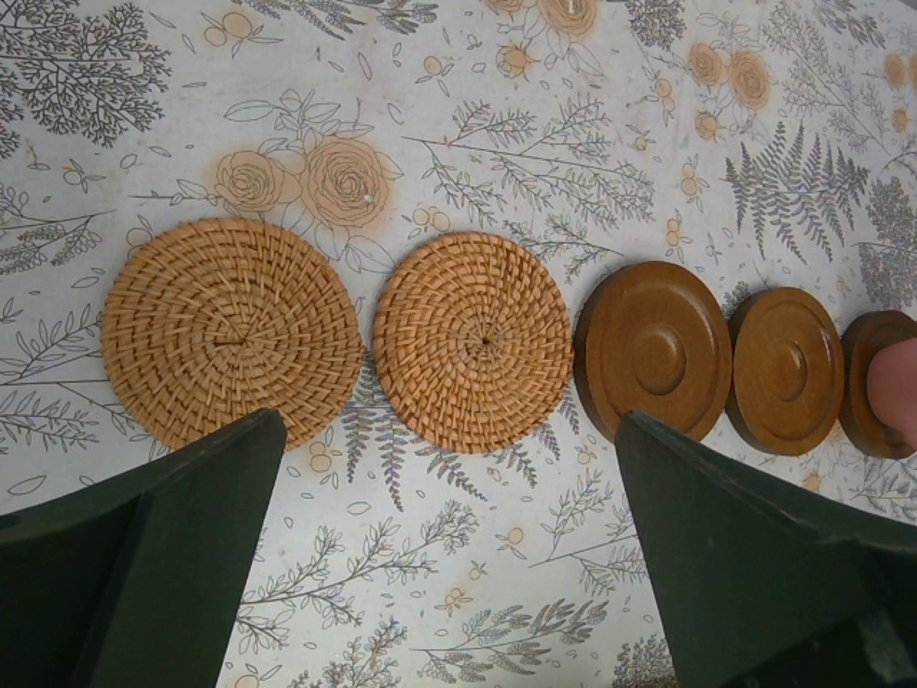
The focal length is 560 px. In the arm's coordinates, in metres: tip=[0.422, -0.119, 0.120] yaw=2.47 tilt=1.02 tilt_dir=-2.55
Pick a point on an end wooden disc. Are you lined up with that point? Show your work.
End wooden disc: at (874, 333)
Where the gripper would land if it went straight down: (345, 409)
Gap right in the picture ~ 0.377 m
Gap up in the picture ~ 0.049 m
Picture right, in the arm's axes = (cos(yaw), sin(yaw)) = (cos(2.47), sin(2.47)) = (-0.783, 0.622)
Picture up, in the arm's axes = (-sin(yaw), cos(yaw)) = (-0.622, -0.783)
Move = gap right * picture right + gap up * picture up = 0.377 * (-0.783, 0.622) + 0.049 * (-0.622, -0.783) = (-0.326, 0.196) m
New position = tip + move = (0.422, -0.119) + (-0.326, 0.196) = (0.096, 0.077) m
Distance to move = sqrt((-0.326)**2 + 0.196**2) = 0.380 m
Lined up (within 0.02 m)? 0.380 >= 0.02, so no
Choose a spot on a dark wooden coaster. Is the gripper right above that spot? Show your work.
Dark wooden coaster: at (654, 350)
Where the gripper would land if it went straight down: (345, 409)
Gap right in the picture ~ 0.172 m
Gap up in the picture ~ 0.031 m
Picture right, in the arm's axes = (cos(yaw), sin(yaw)) = (cos(2.47), sin(2.47)) = (-0.783, 0.622)
Picture up, in the arm's axes = (-sin(yaw), cos(yaw)) = (-0.622, -0.783)
Move = gap right * picture right + gap up * picture up = 0.172 * (-0.783, 0.622) + 0.031 * (-0.622, -0.783) = (-0.154, 0.083) m
New position = tip + move = (0.422, -0.119) + (-0.154, 0.083) = (0.268, -0.036) m
Distance to move = sqrt((-0.154)**2 + 0.083**2) = 0.175 m
Lined up (within 0.02 m)? 0.175 >= 0.02, so no
